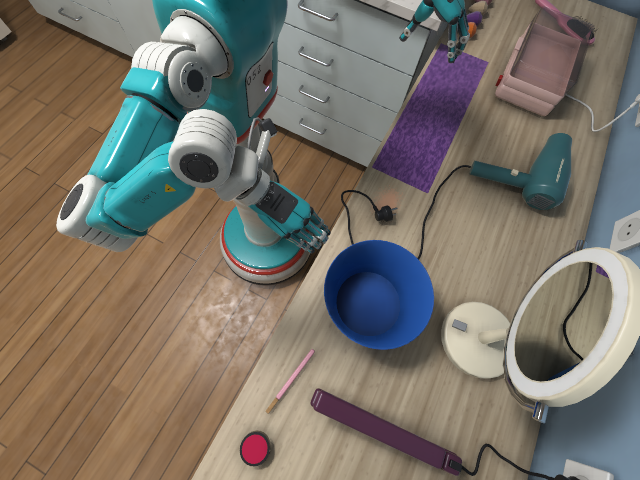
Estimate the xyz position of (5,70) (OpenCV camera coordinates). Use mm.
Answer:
(-1714, -924, 1850)

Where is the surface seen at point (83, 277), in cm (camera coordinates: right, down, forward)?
(-101.7, 16.1, 145.9)

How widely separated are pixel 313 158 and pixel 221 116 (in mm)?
1433

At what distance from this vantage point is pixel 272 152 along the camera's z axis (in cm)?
174.2

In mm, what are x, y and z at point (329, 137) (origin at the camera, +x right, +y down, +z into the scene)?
(44, -477, 1578)

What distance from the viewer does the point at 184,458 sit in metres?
1.237

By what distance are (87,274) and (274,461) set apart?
1288 mm

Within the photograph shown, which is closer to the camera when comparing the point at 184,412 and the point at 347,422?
the point at 347,422

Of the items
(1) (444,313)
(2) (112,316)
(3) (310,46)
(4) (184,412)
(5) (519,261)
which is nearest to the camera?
(1) (444,313)

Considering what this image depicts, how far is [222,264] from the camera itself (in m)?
1.512

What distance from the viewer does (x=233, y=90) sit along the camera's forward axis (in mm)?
579

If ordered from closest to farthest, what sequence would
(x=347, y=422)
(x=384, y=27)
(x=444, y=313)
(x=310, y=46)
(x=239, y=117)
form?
1. (x=347, y=422)
2. (x=239, y=117)
3. (x=444, y=313)
4. (x=384, y=27)
5. (x=310, y=46)

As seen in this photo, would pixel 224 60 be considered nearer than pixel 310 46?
Yes

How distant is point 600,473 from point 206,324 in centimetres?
127.6

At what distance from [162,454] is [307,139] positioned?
1.508m

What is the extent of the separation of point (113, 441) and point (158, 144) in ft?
4.229

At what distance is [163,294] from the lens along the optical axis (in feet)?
4.758

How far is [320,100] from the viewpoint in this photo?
4.430ft

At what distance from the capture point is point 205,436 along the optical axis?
1266 millimetres

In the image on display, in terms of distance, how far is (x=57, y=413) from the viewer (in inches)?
49.96

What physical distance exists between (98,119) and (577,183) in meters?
2.072

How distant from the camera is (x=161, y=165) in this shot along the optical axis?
0.334 m

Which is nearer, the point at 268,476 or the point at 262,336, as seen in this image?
the point at 268,476
